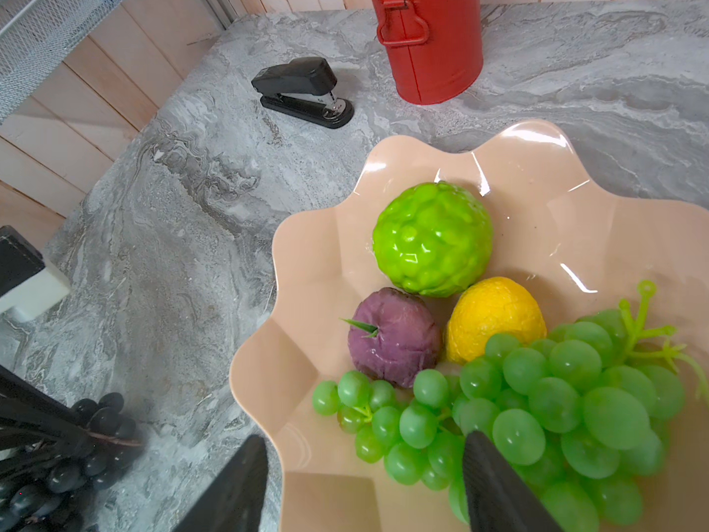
The salmon-pink fruit bowl seen at x=578, y=216, as compared with the round purple fruit seen at x=392, y=340, is found further to the right in the image.
In this photo, the way the salmon-pink fruit bowl seen at x=578, y=216 must go, left or right, to reach the bumpy lime-green ball is left.
In this shot, the vertical image direction of the round purple fruit seen at x=392, y=340 with respect to the bumpy lime-green ball is down.
To be horizontally centred in the photo, the small yellow fruit seen at x=492, y=317 would need to move left.
In image terms, the vertical direction the round purple fruit seen at x=392, y=340 must move to reach the salmon-pink fruit bowl seen at x=578, y=216 is up.
Looking at the image, the salmon-pink fruit bowl seen at x=578, y=216 is positioned relative to the small yellow fruit seen at x=492, y=317 in this vertical direction: up.
